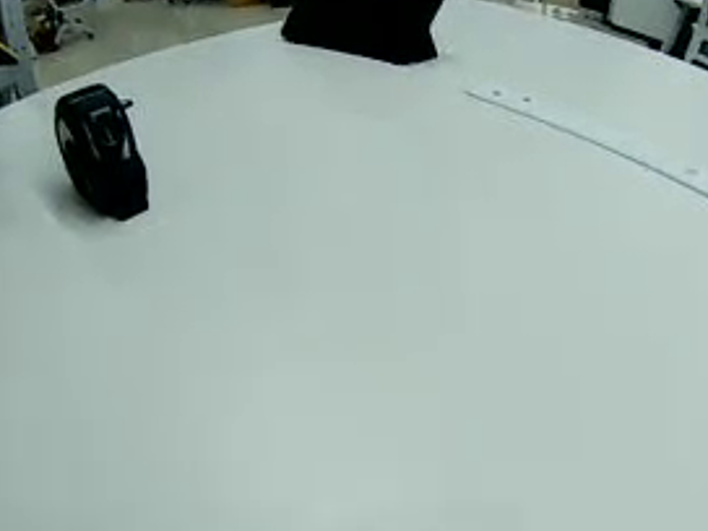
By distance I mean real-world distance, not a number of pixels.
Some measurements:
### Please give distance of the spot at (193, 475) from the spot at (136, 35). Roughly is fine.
Roughly 4358 mm.

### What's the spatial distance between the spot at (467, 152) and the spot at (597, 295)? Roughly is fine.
Looks like 197 mm.

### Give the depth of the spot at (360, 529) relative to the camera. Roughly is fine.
About 201 mm from the camera.

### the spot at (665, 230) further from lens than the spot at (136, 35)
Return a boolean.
False

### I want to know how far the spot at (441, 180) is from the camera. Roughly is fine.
That's 427 mm.

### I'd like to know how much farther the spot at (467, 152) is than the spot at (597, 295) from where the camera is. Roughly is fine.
Estimated 149 mm.

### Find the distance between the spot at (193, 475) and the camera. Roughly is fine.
It's 218 mm away.

